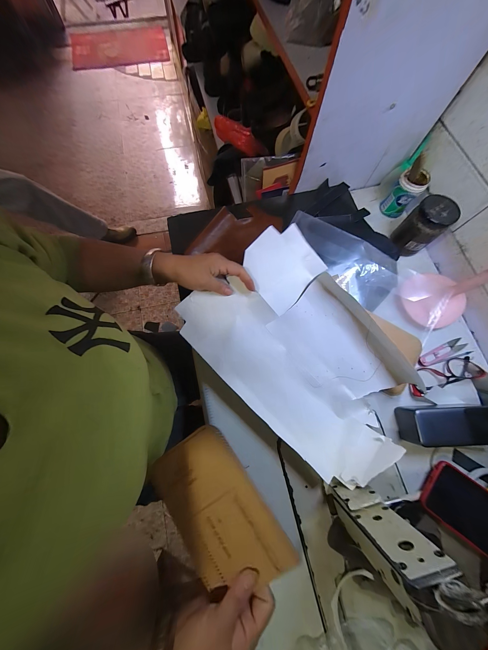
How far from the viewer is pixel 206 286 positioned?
34.3 cm

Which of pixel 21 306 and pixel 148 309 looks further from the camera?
pixel 148 309

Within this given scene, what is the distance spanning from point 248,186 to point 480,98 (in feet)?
1.304

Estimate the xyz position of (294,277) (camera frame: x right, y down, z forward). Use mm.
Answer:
(89, -84, 388)

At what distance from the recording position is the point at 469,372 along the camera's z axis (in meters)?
0.399

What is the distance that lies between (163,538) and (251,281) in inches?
47.05

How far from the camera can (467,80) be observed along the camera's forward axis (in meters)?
0.350

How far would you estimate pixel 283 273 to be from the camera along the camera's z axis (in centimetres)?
38.3

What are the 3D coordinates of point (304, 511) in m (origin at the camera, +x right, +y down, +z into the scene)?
(0.094, 0.289, 0.341)

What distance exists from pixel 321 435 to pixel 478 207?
1.569 feet

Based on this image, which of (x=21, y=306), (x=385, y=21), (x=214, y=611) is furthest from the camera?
(x=385, y=21)

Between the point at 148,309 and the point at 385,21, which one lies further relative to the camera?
the point at 148,309

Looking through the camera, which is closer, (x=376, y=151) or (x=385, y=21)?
(x=385, y=21)

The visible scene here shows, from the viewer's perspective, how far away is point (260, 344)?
0.381m

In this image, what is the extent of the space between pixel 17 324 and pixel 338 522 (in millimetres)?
454

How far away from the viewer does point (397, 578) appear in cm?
20.2

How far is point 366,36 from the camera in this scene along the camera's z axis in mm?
281

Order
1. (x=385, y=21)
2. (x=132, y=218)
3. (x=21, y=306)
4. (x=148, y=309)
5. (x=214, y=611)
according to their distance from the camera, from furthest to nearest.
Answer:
(x=132, y=218)
(x=148, y=309)
(x=385, y=21)
(x=214, y=611)
(x=21, y=306)

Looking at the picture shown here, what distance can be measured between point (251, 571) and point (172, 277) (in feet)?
1.233

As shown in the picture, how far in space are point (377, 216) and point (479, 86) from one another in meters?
0.212

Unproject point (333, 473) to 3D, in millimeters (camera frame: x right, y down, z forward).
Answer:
(135, 224, 332)

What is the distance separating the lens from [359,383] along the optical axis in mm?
377

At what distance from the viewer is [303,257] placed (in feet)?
1.268
